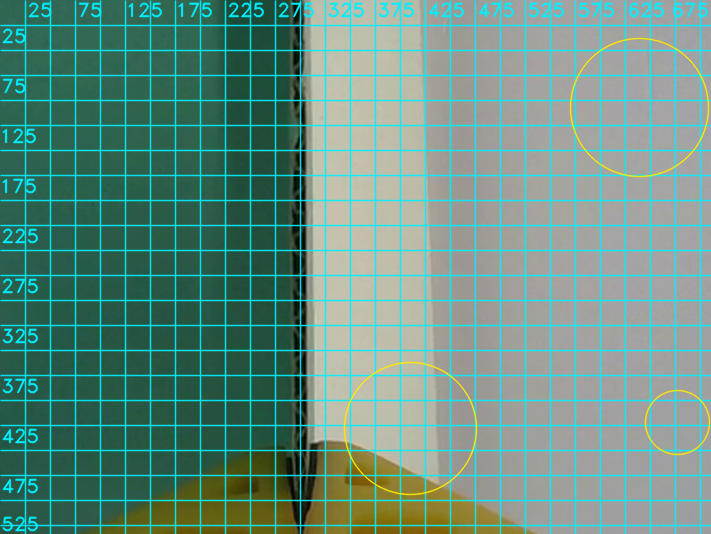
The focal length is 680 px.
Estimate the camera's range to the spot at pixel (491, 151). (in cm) 43.1 cm
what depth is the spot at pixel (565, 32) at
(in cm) 39.6 cm
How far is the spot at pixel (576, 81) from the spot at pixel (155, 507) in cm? 38.3 cm
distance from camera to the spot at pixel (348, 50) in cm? 32.4 cm
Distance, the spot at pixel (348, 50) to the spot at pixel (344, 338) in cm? 14.1 cm
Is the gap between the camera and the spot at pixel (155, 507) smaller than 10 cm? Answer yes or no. yes
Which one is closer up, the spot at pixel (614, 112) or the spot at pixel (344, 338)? the spot at pixel (344, 338)
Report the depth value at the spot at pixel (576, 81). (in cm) 40.0 cm
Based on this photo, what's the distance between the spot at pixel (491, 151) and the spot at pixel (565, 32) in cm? 8.2 cm
